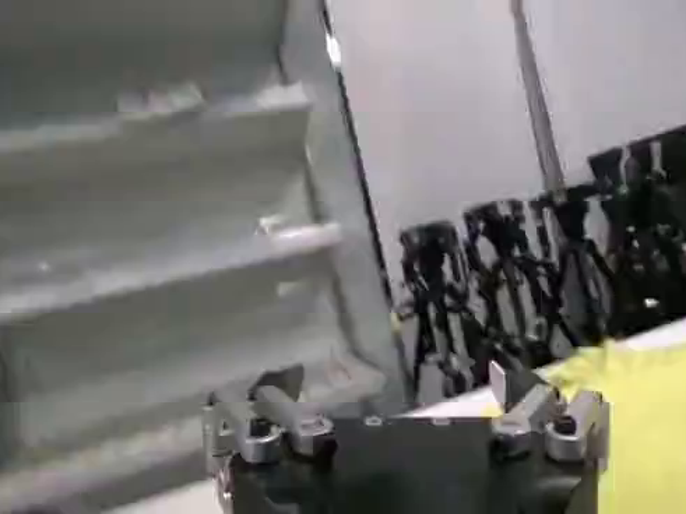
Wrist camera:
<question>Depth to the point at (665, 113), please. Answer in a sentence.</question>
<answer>I'd estimate 2.10 meters.</answer>
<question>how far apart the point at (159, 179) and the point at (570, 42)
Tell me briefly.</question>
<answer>About 1.80 meters apart.</answer>
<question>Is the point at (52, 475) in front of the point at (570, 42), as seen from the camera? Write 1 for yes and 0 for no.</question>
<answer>1</answer>
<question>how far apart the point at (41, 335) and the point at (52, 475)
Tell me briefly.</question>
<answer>Best guess: 0.46 meters.</answer>
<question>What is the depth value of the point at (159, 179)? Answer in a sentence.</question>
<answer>The point at (159, 179) sits about 1.38 meters away.</answer>
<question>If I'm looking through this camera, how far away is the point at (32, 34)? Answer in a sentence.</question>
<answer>That's 1.23 meters.</answer>
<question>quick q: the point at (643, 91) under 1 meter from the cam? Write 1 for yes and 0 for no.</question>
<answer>0</answer>
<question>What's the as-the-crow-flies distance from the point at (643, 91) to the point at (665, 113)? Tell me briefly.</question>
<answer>Looks like 0.16 meters.</answer>
